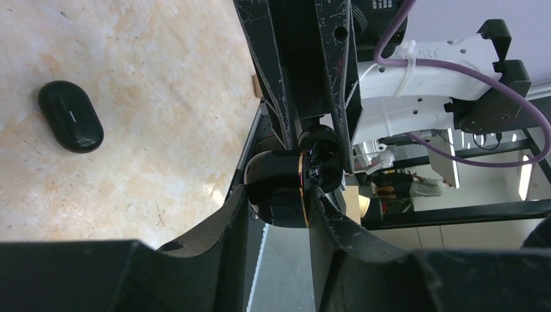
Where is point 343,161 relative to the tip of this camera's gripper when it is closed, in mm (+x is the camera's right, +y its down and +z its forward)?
(36, -16, 9)

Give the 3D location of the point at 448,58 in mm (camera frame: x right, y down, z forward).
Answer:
(189, -109, 312)

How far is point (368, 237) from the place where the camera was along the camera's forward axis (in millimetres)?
82

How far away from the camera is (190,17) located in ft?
1.50

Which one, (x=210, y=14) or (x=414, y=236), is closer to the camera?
(x=210, y=14)

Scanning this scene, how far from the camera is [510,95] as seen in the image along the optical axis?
0.31m

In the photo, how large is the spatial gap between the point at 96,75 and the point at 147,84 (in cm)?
6.6

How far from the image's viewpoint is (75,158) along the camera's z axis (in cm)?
26.3

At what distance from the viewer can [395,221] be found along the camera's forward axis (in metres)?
4.42

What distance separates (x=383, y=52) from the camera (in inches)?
11.39

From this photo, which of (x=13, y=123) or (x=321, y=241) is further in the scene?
(x=13, y=123)

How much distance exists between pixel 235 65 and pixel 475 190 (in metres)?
4.67

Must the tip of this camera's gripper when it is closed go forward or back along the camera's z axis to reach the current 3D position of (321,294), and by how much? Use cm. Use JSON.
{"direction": "back", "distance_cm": 5.8}

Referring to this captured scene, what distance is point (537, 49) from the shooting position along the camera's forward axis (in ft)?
2.12

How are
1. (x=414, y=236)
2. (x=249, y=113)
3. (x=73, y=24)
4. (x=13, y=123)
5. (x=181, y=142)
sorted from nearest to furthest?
(x=13, y=123), (x=73, y=24), (x=181, y=142), (x=249, y=113), (x=414, y=236)

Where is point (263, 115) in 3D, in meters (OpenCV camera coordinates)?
(-0.036, -0.088, 0.610)

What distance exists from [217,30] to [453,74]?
15.90 inches

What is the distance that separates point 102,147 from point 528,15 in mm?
821

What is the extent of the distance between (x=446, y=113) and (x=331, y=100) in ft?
1.00

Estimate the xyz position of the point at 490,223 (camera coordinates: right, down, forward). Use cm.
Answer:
(285.5, 91.9, 375.9)

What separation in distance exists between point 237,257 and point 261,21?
0.465 ft

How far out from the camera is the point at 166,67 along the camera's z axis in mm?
390

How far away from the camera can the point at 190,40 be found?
1.473 feet

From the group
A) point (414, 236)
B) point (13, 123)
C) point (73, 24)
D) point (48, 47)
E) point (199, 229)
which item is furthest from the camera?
point (414, 236)

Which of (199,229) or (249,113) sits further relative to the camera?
(249,113)

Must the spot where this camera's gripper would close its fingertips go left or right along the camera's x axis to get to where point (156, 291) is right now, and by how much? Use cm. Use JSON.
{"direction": "left", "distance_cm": 1.7}

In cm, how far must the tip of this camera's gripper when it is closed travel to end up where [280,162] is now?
2.6
